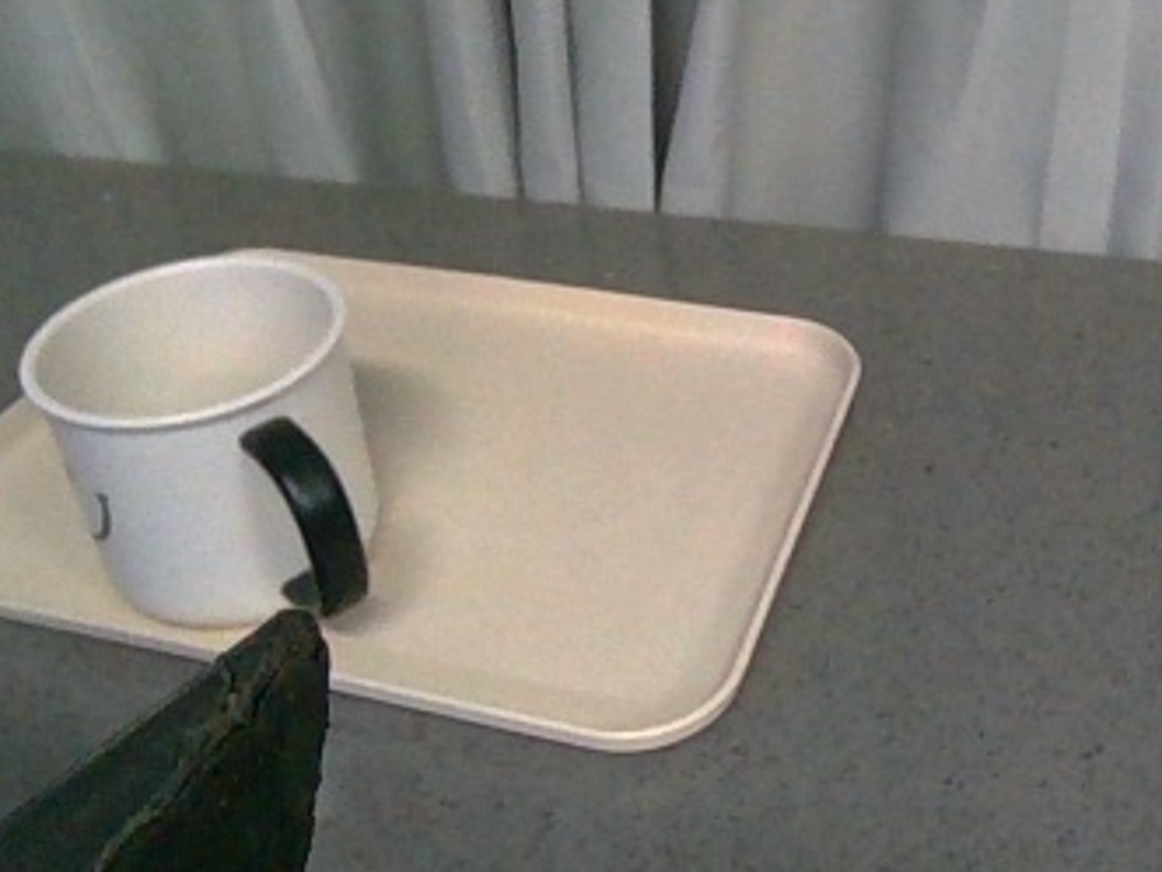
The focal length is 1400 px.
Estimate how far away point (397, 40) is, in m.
0.68
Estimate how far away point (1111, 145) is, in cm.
60.5
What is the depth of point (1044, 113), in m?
0.60
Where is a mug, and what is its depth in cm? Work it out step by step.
Position in the image: (257, 530)
Edges: (69, 470), (358, 420)
Size in pixels = sqrt((358 - 69)^2 + (470 - 420)^2) = 293 px
Real size ≈ 8.3 cm
Depth = focal length * real size / size in pixels = 1400 * 8.3 / 293 = 39.7 cm
